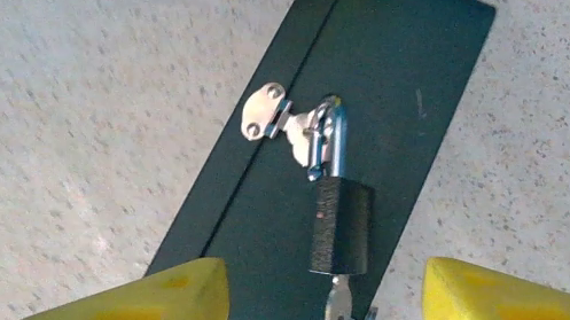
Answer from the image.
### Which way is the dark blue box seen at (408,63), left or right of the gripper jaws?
right

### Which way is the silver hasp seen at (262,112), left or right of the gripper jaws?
left

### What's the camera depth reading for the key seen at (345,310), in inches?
6 in

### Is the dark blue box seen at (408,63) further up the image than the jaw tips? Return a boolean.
true

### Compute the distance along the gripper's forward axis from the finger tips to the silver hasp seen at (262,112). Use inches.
3 in

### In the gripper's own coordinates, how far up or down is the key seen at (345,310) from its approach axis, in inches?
2 in down

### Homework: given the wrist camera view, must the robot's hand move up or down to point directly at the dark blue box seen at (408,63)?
up

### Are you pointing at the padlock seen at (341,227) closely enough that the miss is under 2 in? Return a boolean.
true

